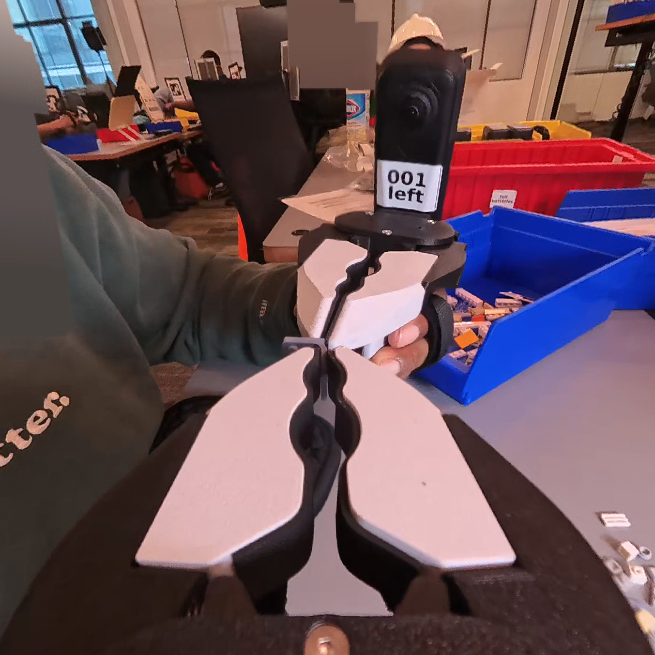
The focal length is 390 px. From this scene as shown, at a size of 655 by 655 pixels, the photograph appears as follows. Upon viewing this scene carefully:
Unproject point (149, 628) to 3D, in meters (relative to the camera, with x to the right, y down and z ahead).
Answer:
(-0.025, 0.043, 0.050)

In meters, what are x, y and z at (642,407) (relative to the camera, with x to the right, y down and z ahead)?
(0.300, 0.079, 0.364)

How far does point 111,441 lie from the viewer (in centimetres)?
26.8

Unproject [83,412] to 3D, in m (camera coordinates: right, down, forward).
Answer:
(-0.163, 0.059, 0.255)

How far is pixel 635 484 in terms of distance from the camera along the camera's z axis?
29.2 cm

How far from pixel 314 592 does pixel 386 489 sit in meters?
0.22

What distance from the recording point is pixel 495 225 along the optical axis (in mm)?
599

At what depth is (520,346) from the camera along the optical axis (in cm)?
37.4

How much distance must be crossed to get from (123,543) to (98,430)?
0.24m

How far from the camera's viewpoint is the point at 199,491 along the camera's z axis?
0.237ft

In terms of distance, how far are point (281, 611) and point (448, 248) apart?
242 millimetres

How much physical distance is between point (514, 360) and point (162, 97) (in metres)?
4.97

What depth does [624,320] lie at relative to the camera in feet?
1.63

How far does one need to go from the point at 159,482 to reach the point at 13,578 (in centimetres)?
18.7

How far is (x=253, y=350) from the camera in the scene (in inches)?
16.48

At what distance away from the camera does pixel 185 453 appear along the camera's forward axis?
8.1 centimetres

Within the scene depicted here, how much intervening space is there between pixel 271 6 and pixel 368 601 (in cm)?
663.5

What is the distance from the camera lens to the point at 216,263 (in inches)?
17.12
